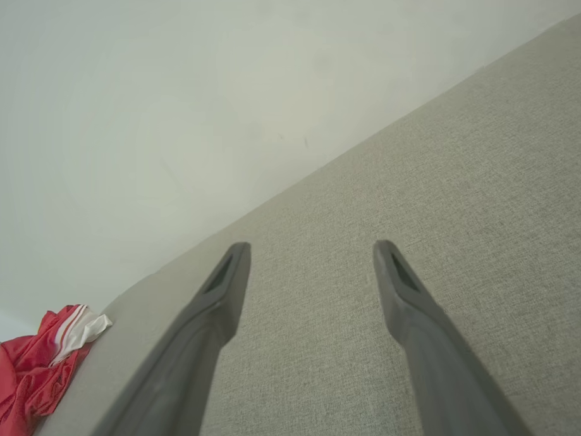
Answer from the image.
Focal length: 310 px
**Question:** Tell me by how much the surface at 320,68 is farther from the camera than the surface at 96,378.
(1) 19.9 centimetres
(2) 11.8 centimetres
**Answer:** 2

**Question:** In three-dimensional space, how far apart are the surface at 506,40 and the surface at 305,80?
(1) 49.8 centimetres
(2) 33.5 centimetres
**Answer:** 2

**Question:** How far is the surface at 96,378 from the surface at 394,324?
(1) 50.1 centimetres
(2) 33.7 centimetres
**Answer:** 1

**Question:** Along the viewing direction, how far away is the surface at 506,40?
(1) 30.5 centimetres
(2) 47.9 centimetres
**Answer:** 2

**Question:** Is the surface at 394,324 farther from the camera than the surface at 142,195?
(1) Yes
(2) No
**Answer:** 2

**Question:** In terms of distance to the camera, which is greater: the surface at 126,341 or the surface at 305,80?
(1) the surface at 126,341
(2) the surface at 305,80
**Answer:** 2

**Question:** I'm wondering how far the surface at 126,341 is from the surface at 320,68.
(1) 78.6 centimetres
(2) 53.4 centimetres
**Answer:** 2

